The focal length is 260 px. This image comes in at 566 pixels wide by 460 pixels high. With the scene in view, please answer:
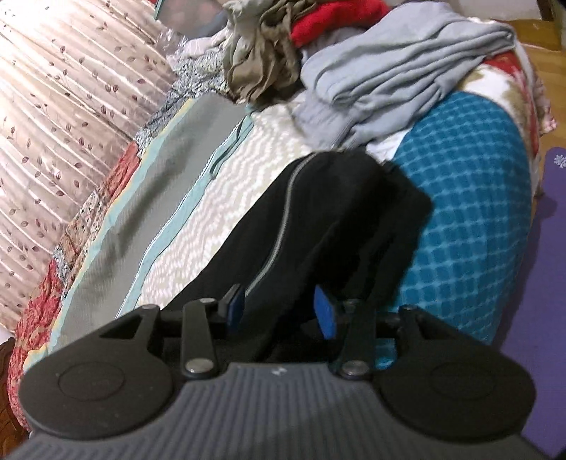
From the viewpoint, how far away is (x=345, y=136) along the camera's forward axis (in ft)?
0.927

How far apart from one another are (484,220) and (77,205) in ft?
5.316

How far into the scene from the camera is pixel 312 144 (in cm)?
31.6

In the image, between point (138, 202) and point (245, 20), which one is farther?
point (138, 202)

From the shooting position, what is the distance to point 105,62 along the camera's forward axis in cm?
91.4

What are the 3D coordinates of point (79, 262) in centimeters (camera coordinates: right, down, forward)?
(-79.7, 13.8, 82.6)

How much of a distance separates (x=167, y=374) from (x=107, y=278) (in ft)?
2.656

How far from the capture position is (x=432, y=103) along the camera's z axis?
0.743 feet

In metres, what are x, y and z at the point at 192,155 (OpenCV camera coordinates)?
(-0.221, -0.185, 0.633)

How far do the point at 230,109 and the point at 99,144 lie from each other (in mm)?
971

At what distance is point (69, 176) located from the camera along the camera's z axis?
1068mm

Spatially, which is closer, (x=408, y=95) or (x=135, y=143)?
(x=408, y=95)

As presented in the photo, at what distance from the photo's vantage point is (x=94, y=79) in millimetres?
925

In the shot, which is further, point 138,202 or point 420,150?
point 138,202

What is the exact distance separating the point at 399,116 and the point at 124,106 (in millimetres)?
1365

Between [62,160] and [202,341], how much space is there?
1.516m

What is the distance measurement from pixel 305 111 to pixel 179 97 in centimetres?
81.3

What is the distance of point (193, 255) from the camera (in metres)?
0.337

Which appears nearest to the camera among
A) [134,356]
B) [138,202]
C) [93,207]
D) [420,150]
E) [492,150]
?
[134,356]

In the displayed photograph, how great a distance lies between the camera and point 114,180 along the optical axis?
99.9 cm

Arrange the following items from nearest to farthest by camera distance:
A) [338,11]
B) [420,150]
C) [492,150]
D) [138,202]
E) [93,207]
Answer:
[492,150], [420,150], [338,11], [138,202], [93,207]

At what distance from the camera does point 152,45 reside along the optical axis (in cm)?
100.4

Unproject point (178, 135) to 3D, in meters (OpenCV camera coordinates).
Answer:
(-0.275, -0.251, 0.654)
